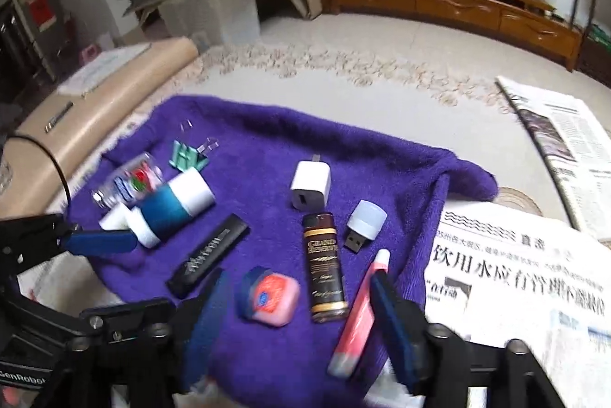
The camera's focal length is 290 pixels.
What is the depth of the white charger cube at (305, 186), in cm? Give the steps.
True size ≈ 2.9 cm
Edges: (290, 186), (330, 186)
Apparent size = 330 - 290 = 40 px
Distance from the camera = focal length * true size / apparent size = 290 * 2.9 / 40 = 21.0 cm
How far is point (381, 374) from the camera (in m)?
0.15
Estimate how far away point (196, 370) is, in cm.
7.1
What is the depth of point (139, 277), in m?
0.21
